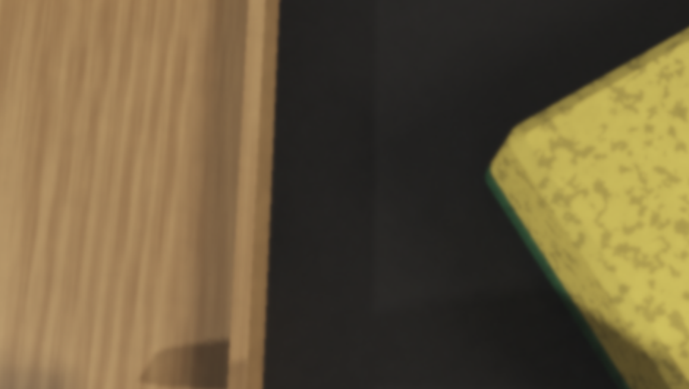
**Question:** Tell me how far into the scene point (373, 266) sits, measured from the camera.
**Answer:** About 12.0 centimeters from the camera.

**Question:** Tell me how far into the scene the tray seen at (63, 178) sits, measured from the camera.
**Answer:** About 12.5 centimeters from the camera.

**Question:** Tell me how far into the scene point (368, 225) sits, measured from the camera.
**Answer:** About 12.1 centimeters from the camera.

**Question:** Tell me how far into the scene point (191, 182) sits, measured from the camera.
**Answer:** About 12.2 centimeters from the camera.

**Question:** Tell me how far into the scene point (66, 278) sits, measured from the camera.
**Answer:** About 12.1 centimeters from the camera.

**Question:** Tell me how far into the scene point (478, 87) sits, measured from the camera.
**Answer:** About 12.5 centimeters from the camera.

